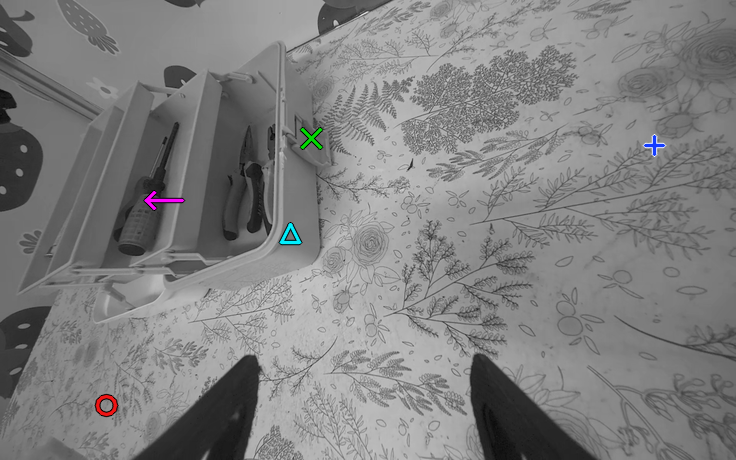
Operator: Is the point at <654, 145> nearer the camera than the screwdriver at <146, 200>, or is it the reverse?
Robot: the point at <654, 145>
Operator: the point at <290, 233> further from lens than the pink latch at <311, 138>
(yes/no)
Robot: no
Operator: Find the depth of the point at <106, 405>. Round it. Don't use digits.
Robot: thirty-five centimetres
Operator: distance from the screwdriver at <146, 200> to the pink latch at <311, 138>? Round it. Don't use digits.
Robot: nineteen centimetres
